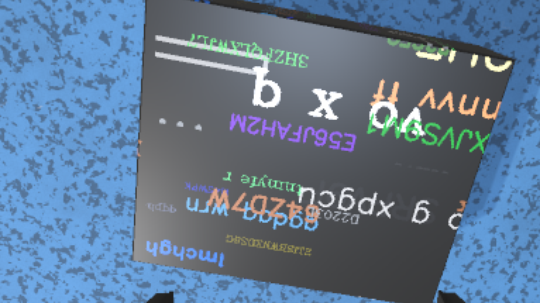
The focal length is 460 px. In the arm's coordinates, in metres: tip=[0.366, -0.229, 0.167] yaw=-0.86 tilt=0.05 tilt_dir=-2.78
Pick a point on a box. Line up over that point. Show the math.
Box: at (306, 145)
Spot straight below the gripper: (309, 181)
Gap right in the picture ≈ 0.000 m
Gap up in the picture ≈ 0.015 m
Picture right, in the arm's axes = (cos(yaw), sin(yaw)) = (cos(-0.86), sin(-0.86)) = (0.652, -0.758)
Picture up, in the arm's axes = (-sin(yaw), cos(yaw)) = (0.758, 0.652)
Move = gap right · picture right + gap up · picture up = 0.000 · (0.652, -0.758) + 0.015 · (0.758, 0.652) = (0.011, 0.010) m
New position = tip + move = (0.366, -0.229) + (0.011, 0.010) = (0.377, -0.219) m
Distance to move = √(0.011² + 0.010²) = 0.015 m
Lined up to begin with (within 0.02 m)? 0.015 < 0.02, so yes
